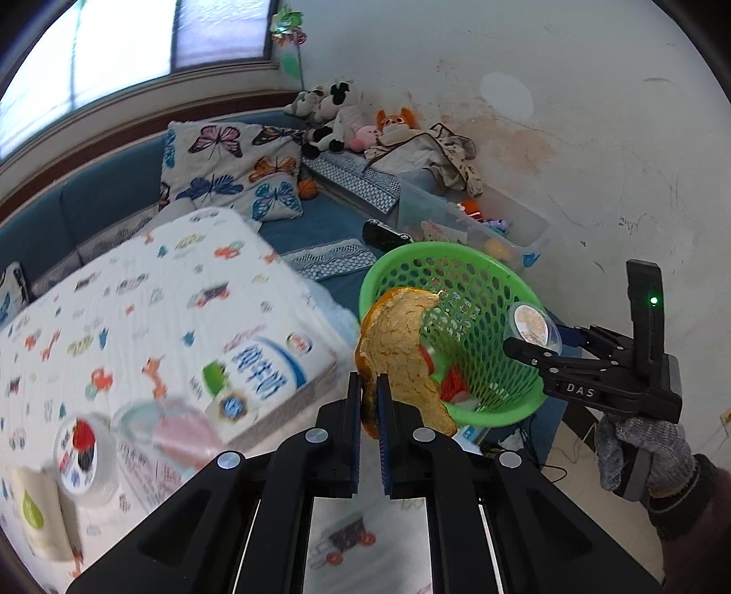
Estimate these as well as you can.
[INFO] depth order the spot at x=369, y=225 vs the spot at x=474, y=463 - farther: the spot at x=369, y=225
[INFO] the spot at x=403, y=95 depth value: 87.0 centimetres
[INFO] the spot at x=402, y=461 observed depth: 7.4 centimetres
[INFO] more distant of the spot at x=261, y=89 / the spot at x=402, y=107: the spot at x=261, y=89
[INFO] the spot at x=534, y=104 camera distance: 55.4 centimetres
